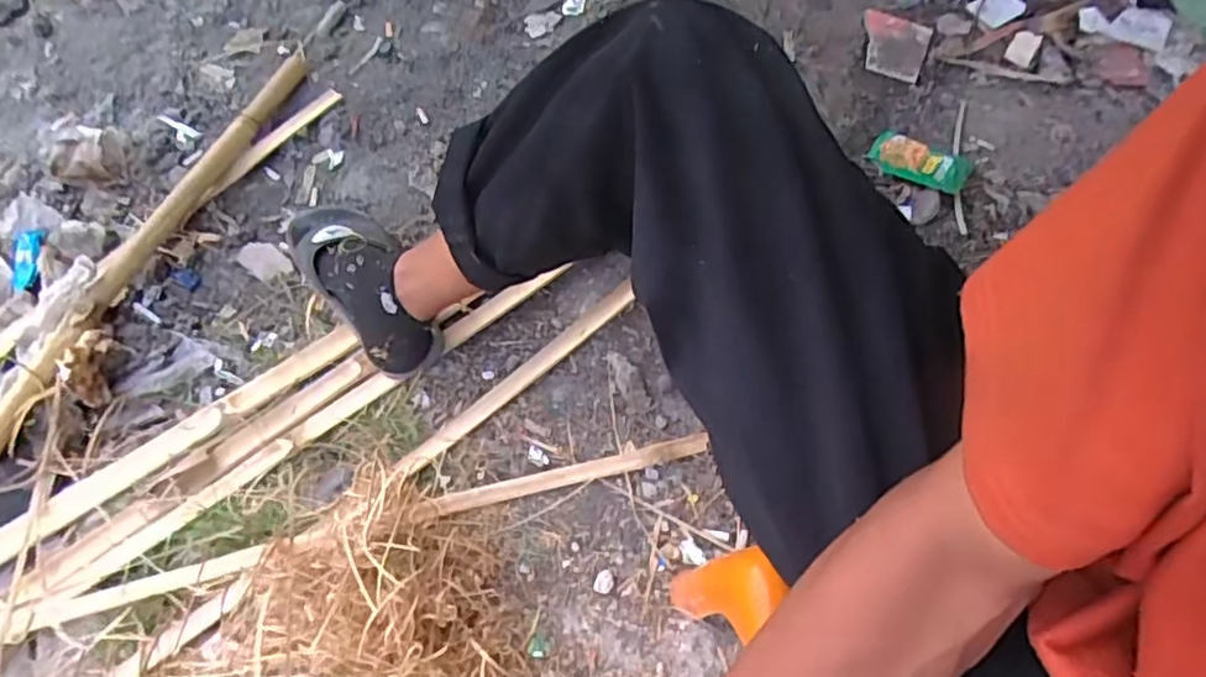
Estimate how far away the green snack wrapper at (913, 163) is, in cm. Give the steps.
Edges: (870, 147), (966, 181)
True span ~ 13.0 cm
Span in the image = sqrt((966 - 870)**2 + (181 - 147)**2) = 102 px
Focal length ~ 730 px
Distance = focal length * true span / span in the image = 730 * 13.0 / 102 = 93.0 cm
